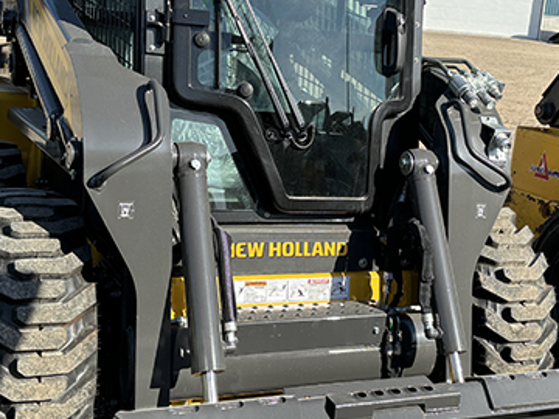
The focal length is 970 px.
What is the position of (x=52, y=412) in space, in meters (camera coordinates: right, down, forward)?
(-0.73, 0.65, 3.17)

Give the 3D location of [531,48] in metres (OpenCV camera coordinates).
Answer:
(7.66, -4.88, 29.00)

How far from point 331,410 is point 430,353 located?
2.88 ft

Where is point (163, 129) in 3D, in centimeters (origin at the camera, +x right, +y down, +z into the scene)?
(-39, -27, 328)

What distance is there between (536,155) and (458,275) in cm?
290

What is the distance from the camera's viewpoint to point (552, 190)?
6.24 meters

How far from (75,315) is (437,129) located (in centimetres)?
162

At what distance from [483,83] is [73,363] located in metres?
2.02

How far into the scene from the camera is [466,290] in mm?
3796

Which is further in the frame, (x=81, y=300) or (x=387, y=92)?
(x=387, y=92)

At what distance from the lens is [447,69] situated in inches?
162

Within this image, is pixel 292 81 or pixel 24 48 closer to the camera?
pixel 292 81

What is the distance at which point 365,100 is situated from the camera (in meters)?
3.93

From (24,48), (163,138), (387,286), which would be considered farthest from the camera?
(24,48)

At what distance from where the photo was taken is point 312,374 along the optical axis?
359 centimetres

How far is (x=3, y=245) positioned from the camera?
10.8 feet

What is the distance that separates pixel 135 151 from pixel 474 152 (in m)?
1.38

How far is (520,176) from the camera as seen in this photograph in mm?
6572

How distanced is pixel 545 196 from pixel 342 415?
3.85 meters

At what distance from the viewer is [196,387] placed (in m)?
3.46

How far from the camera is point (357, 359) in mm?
3649

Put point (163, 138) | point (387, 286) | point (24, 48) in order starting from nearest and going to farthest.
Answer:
point (163, 138) → point (387, 286) → point (24, 48)

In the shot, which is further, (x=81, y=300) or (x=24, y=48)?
(x=24, y=48)
